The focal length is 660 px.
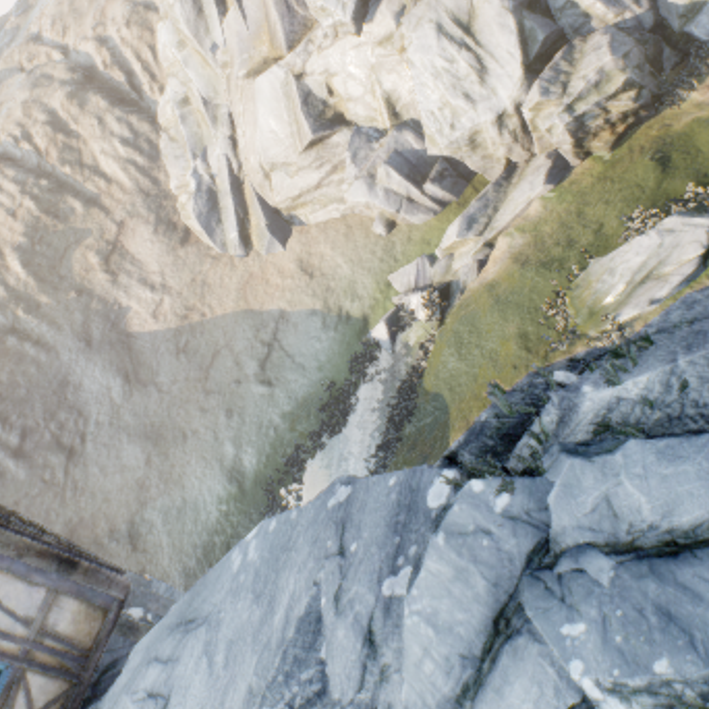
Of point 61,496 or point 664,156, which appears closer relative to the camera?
point 664,156

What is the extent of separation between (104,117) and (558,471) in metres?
39.5

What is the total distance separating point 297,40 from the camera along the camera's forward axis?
87.0ft

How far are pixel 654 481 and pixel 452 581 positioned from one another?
1.80 metres

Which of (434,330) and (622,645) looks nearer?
(622,645)

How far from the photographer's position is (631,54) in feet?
59.0

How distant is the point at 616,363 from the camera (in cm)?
574

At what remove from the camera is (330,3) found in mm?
24183

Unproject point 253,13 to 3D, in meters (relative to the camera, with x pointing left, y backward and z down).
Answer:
(4.56, -27.71, -15.54)

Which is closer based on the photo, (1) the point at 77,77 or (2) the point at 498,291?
(2) the point at 498,291

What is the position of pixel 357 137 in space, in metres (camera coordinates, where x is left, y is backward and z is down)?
(-0.10, -25.89, -8.84)

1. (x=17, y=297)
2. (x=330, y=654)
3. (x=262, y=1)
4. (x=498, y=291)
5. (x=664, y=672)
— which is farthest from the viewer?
(x=17, y=297)

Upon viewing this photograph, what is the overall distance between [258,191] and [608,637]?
91.2ft

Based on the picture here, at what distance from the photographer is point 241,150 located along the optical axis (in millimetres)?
30194

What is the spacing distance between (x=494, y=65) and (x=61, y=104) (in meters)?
31.2

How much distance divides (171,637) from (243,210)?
24.7 metres

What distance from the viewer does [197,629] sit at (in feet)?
27.3

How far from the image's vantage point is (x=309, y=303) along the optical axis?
27.3 meters

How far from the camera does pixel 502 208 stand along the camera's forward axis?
21.9m

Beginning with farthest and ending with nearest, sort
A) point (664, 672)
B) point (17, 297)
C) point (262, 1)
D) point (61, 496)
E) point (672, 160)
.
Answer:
point (17, 297), point (61, 496), point (262, 1), point (672, 160), point (664, 672)

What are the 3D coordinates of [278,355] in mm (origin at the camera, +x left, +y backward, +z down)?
(3177, -27251, -129)

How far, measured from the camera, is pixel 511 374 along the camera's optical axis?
18.3m

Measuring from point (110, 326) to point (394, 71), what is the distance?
19.2 metres
